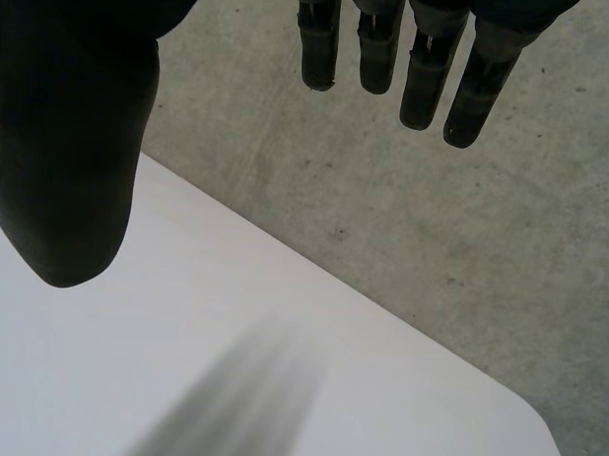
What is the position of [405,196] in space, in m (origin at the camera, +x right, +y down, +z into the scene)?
(0.168, -0.053, 0.646)

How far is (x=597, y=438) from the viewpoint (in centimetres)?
63.9

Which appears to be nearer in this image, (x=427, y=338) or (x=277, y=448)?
(x=277, y=448)

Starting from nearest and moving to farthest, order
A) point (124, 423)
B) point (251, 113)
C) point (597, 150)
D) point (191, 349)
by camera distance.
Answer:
point (124, 423)
point (191, 349)
point (597, 150)
point (251, 113)

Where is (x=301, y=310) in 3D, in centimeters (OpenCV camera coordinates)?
(-0.5, 11.6, 54.6)

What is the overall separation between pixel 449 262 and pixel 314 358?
1.020 ft

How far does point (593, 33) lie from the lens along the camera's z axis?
52.6 centimetres

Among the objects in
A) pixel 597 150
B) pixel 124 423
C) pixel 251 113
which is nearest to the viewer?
pixel 124 423

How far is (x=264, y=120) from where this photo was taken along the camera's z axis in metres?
0.689

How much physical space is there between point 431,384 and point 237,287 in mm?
300

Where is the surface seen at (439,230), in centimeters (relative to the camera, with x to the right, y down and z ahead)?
(22.3, 0.5, 64.3)

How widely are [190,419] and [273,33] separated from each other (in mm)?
591

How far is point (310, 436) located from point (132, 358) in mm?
176

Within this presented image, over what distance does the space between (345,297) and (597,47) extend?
0.509m

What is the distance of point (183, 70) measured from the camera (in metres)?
0.713

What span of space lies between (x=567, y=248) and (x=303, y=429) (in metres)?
0.492

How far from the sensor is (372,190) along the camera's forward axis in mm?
661

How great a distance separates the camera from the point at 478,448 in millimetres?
465

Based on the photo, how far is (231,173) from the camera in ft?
2.396

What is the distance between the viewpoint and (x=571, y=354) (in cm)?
62.3

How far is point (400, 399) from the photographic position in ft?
1.551

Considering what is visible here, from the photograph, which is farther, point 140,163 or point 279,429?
point 140,163

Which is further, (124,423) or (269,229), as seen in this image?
(269,229)
